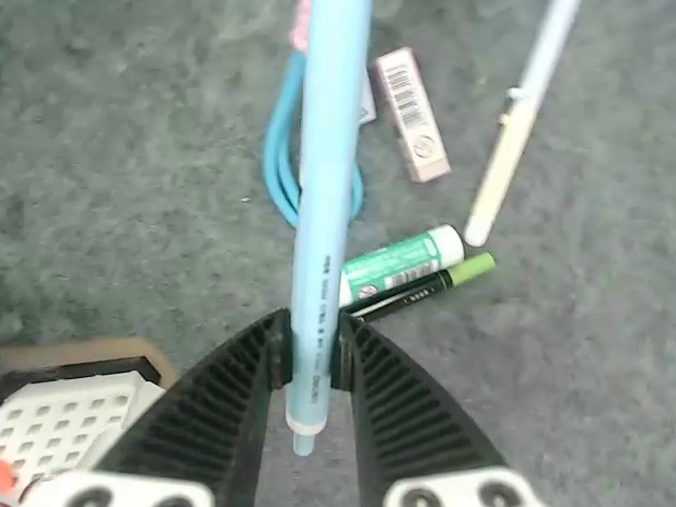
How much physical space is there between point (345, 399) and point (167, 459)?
18.4 centimetres

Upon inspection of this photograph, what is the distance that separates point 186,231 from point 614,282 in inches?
9.31

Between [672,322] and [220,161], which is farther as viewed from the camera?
[672,322]

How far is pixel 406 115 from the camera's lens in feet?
0.738

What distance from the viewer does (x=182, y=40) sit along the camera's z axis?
0.214 metres

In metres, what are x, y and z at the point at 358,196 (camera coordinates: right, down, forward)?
(0.010, -0.028, 0.236)

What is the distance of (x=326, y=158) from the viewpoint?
0.346 feet

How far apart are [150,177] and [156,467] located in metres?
0.165

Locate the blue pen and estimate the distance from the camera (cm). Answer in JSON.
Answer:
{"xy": [325, 152], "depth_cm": 10.5}

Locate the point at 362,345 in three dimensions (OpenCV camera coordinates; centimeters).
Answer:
(0.6, 2.3, 12.4)

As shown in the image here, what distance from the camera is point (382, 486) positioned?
8.1 cm

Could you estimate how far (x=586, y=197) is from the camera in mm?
269

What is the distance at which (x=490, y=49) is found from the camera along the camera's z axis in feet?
0.799

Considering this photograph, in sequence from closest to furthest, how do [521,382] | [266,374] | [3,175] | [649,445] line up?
1. [266,374]
2. [3,175]
3. [521,382]
4. [649,445]

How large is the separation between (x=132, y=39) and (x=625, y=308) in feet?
0.961

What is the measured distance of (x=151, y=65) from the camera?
0.698 feet

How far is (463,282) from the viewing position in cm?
25.4

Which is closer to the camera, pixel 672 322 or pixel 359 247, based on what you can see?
pixel 359 247
